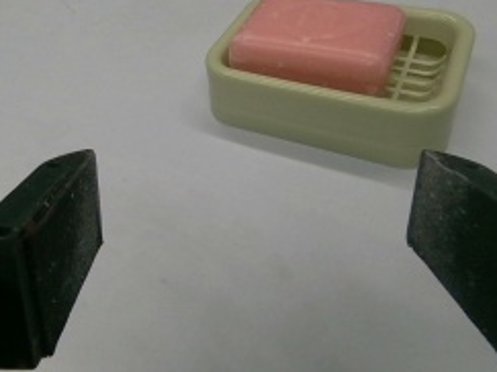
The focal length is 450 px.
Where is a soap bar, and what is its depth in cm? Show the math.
Location: (315, 41)
Edge pixels: (241, 26), (394, 52)
Apparent span = √((394 − 241)² + (52 − 26)²) = 155 px
Real span ≈ 7.3 cm
Depth = focal length × real span / apparent span = 450 × 7.3 / 155 = 21.2 cm
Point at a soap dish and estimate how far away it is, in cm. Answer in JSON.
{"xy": [379, 129], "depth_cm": 19.6}
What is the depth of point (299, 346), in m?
0.16
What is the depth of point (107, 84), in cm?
28.4
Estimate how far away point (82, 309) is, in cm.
18.2
